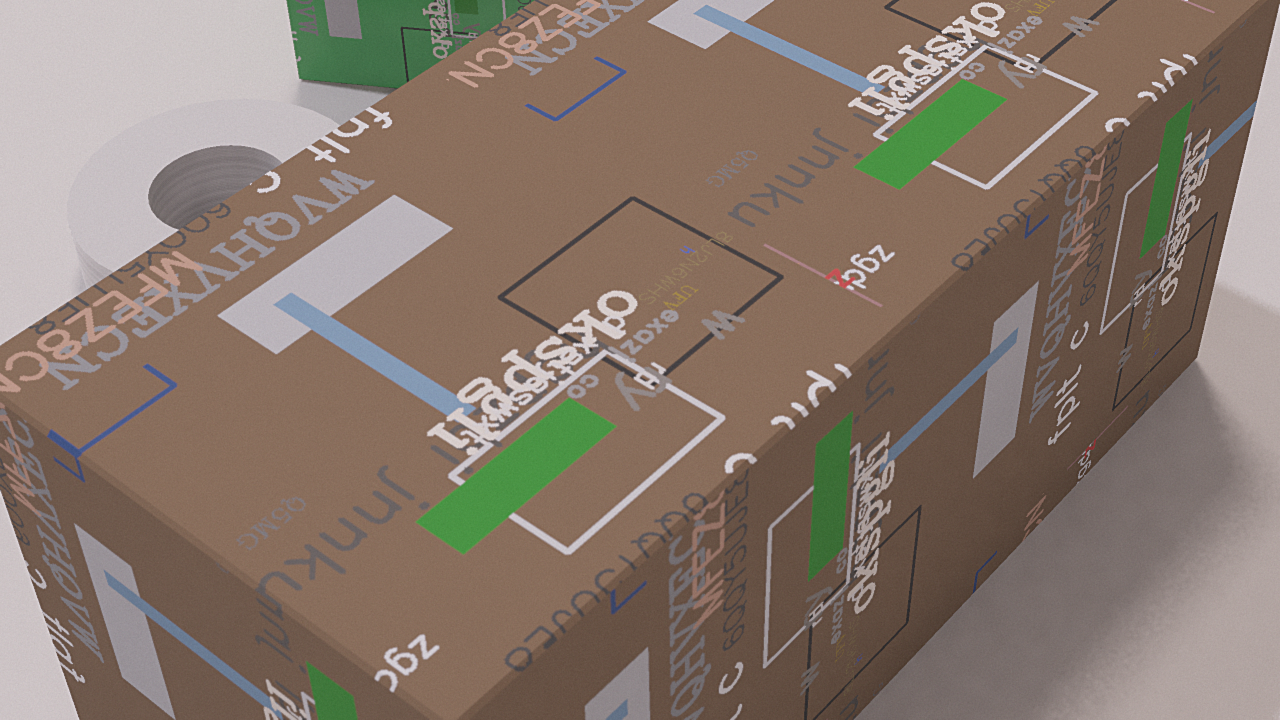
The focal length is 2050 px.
Which has more distance from the camera: the point at (376, 84) or the point at (1152, 210)? Return JSON. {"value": "point at (376, 84)"}
How far is the point at (82, 599) located from the point at (773, 422), in meters? Return JSON. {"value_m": 0.118}
How far is the point at (372, 294) from me, looking through this camera, in meters? Return JSON. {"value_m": 0.321}
Distance of the point at (682, 194) relative to the point at (376, 84), in meters? Return JSON. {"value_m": 0.204}
Which is closer: the point at (682, 194), the point at (249, 553)? Return JSON. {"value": "point at (249, 553)"}
Can you tell how far the point at (82, 599) is from the camera, in meters? Return JSON. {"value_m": 0.332}
What's the depth to the point at (773, 422), in meters? Return JSON. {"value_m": 0.299}
